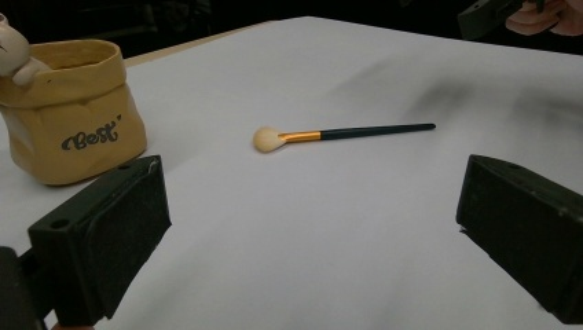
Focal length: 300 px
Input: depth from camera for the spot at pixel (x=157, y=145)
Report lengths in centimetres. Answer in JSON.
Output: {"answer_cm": 24.8}
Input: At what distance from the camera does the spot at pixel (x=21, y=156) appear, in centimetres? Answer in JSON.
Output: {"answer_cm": 19.1}
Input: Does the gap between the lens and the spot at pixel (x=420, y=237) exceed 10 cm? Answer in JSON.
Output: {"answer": true}
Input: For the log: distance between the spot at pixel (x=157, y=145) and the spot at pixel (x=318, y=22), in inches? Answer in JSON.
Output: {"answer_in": 19.4}
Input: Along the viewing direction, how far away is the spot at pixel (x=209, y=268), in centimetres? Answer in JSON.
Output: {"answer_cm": 15.7}
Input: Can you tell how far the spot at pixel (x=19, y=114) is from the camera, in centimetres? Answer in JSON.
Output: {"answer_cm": 17.3}
